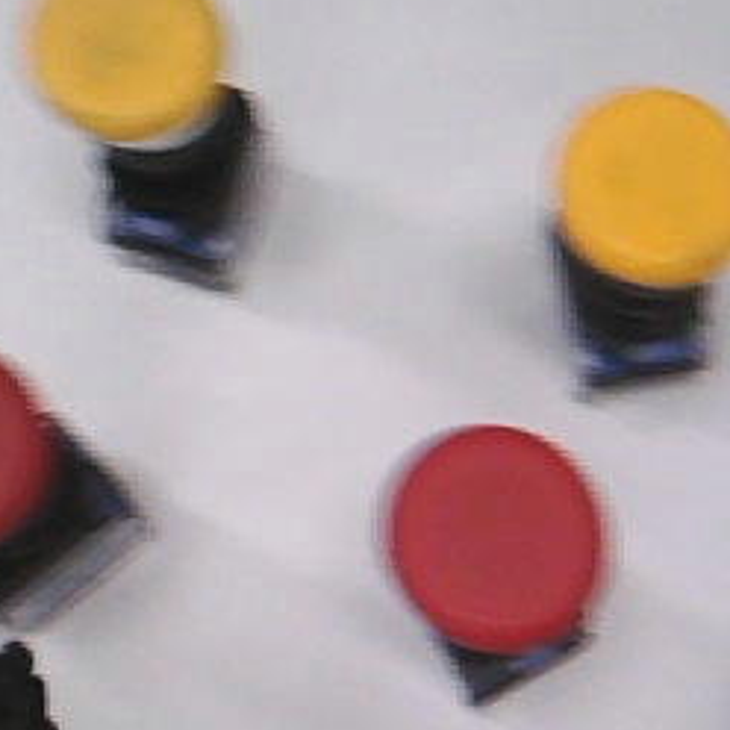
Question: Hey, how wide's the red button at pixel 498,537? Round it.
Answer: 4 centimeters

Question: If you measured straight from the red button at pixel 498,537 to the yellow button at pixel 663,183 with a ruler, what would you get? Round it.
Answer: 7 centimeters

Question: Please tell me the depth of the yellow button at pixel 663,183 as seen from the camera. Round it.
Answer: 26 centimeters

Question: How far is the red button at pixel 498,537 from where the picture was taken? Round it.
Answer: 24 centimeters

